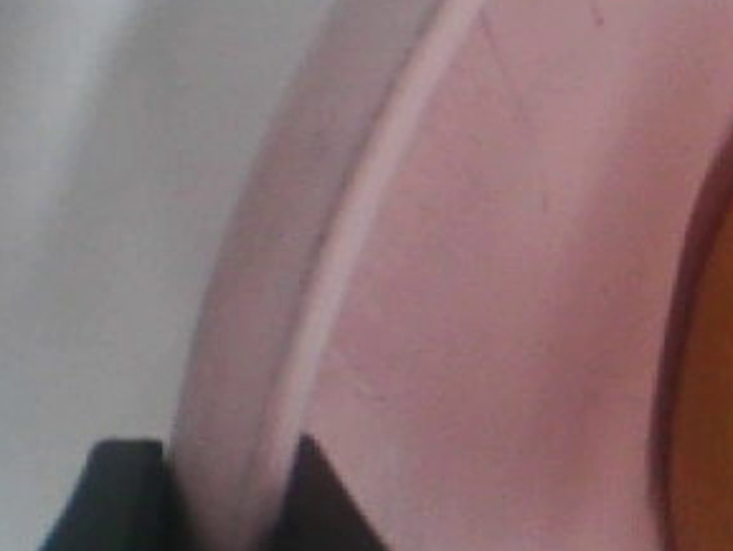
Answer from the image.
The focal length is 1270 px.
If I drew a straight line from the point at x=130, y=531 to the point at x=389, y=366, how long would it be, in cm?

4.5cm.

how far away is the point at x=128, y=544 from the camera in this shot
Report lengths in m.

0.094m.

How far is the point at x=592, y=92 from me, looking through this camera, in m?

0.141m.

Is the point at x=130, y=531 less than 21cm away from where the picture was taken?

Yes.

